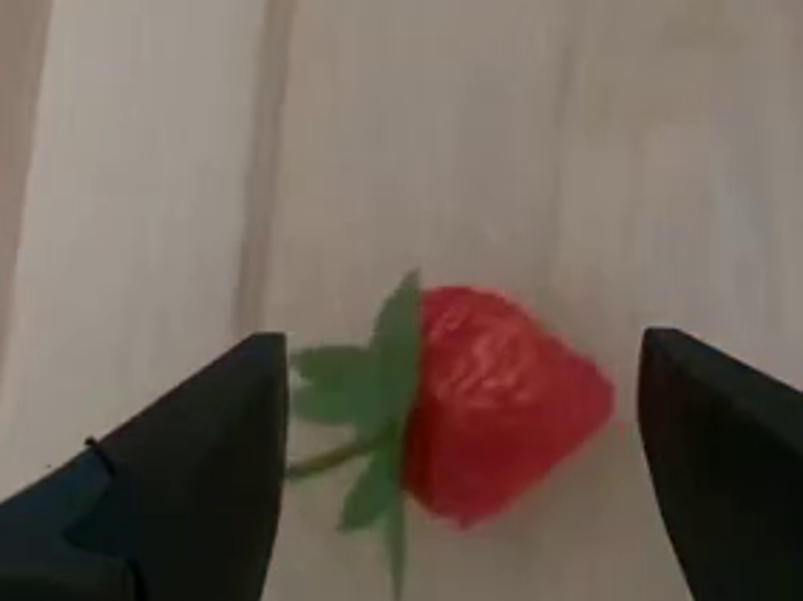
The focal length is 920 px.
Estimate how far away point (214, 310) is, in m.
0.155
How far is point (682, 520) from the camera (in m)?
0.092
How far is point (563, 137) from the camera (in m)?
0.148
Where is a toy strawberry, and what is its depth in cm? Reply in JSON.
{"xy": [489, 401], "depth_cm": 11.7}
